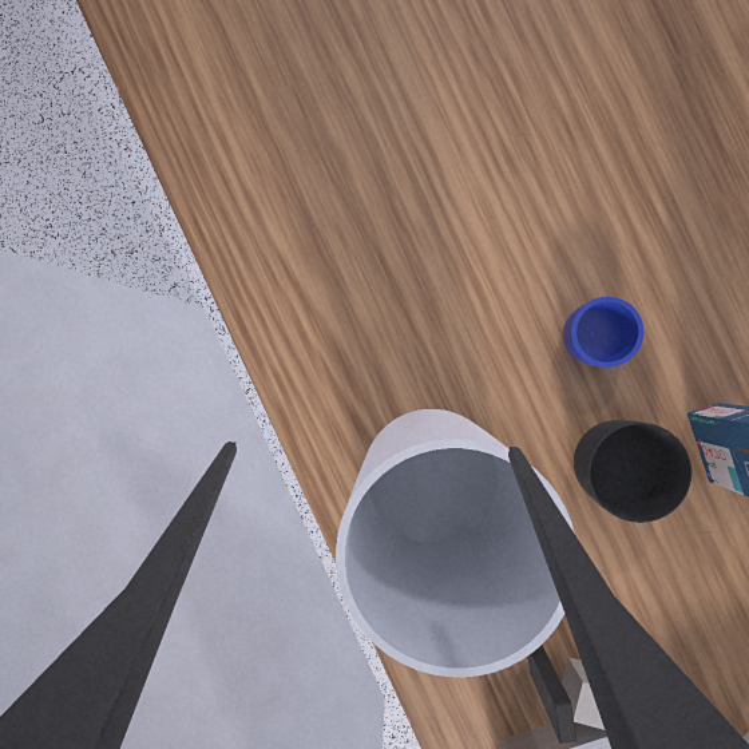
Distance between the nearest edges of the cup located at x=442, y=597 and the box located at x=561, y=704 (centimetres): 8.2
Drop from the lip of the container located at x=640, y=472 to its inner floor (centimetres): 2.9
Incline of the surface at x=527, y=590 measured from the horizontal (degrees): 90
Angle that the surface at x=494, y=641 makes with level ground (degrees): 90
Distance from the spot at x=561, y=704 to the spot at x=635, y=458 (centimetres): 15.8
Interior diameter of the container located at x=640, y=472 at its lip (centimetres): 6.0
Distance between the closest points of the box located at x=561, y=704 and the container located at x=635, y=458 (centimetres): 10.3
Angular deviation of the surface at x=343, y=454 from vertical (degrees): 90
